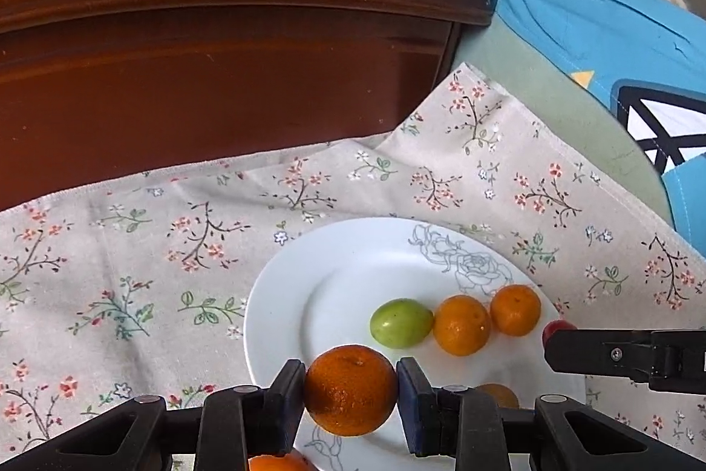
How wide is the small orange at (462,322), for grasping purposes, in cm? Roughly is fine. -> 3 cm
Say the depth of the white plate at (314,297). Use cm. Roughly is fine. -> 26 cm
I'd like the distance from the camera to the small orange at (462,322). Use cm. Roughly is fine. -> 24 cm
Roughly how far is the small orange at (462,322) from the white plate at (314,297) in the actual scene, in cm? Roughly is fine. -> 9 cm
